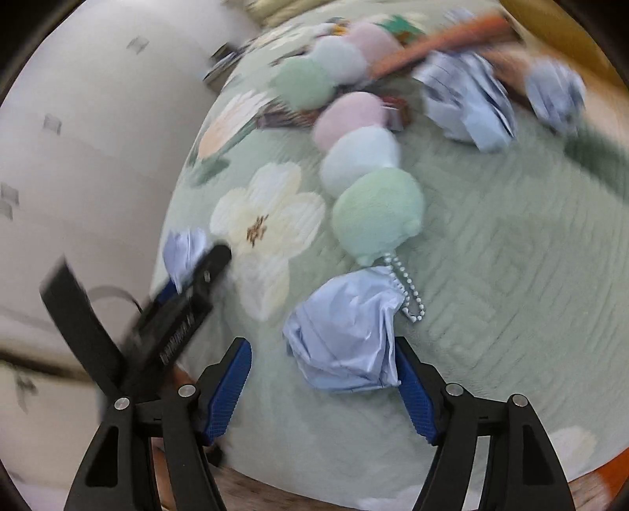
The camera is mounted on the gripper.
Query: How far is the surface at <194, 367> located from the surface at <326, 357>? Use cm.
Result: 13.6
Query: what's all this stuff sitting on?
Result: A pale green floral cloth
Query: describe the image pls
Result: A black gripper with blue pads is around a crumpled light blue wad on a pale green floral cloth, with pink, white and green plush ball toys and more crumpled wads nearby.
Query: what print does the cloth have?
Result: It has a floral print with large pale flowers.
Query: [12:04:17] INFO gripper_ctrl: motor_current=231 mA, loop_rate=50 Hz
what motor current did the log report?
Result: The log reported a motor current of 231 mA.
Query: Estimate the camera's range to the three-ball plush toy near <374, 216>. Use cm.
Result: 9.3
